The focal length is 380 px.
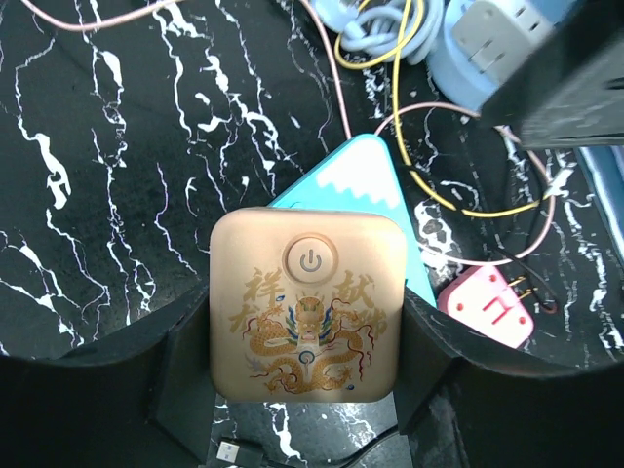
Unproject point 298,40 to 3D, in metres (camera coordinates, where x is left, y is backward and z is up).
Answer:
(0.011, -0.295, 0.154)

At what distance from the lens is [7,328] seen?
234 mm

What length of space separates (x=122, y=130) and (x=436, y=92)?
24.4 centimetres

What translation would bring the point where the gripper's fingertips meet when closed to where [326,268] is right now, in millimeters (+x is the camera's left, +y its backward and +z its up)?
(-5, 46, 11)

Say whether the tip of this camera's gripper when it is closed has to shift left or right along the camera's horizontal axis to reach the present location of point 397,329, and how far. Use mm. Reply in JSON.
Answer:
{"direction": "right", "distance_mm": 26}

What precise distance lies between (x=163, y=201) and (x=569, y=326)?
1.102 feet

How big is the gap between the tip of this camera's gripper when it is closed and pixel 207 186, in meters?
0.15

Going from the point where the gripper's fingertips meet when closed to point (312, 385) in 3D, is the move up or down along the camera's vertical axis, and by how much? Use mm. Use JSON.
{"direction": "down", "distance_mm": 23}

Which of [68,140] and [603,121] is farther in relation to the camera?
[68,140]

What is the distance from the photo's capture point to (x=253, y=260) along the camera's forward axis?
10.4 centimetres

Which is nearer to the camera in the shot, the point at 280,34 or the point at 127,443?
the point at 127,443

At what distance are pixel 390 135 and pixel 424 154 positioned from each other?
0.105 feet

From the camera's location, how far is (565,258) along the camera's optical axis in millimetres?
319

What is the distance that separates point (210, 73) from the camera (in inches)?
10.96

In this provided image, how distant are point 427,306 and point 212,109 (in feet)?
0.74

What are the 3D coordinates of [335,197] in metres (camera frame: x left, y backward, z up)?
(-0.014, -0.241, 0.025)

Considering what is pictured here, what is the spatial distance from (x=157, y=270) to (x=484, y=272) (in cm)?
23.6

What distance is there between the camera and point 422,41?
27.2 centimetres

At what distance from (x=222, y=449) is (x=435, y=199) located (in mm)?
237

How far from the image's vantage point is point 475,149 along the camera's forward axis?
31.4 cm

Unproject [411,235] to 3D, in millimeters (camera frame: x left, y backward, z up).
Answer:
(-65, -250, 1)

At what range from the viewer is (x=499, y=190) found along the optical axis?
0.31m

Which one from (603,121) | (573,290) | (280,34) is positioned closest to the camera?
(603,121)

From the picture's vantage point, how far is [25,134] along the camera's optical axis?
0.818 ft

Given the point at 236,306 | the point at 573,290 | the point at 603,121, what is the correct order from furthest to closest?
the point at 573,290
the point at 603,121
the point at 236,306

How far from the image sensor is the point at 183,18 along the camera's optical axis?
0.28 m

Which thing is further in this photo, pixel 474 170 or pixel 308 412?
pixel 474 170
